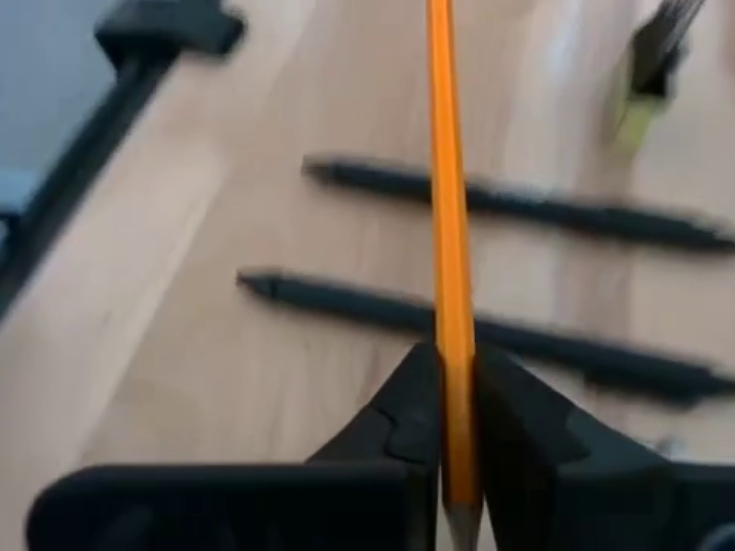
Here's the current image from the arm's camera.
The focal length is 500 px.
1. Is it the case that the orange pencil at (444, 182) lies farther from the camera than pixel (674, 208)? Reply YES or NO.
NO
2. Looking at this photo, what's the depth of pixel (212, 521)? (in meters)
0.037 m
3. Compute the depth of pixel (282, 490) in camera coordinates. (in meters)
0.035 m
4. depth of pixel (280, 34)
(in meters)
0.213 m
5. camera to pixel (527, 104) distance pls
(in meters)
0.187 m
